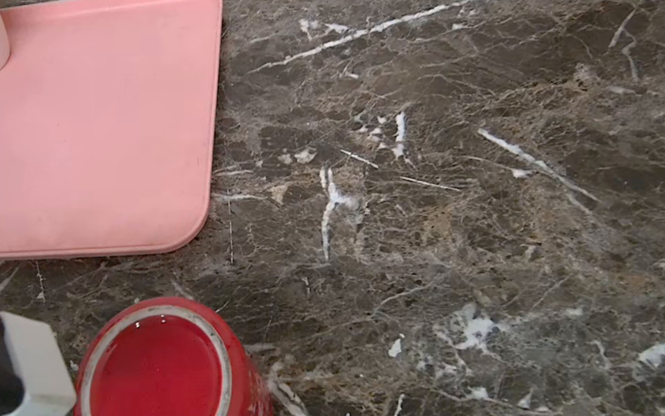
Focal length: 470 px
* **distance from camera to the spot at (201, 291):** 0.30 m
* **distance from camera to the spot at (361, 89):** 0.40 m
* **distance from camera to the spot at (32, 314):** 0.29 m
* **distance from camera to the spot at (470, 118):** 0.38 m
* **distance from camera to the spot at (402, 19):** 0.43 m
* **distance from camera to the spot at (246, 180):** 0.35 m
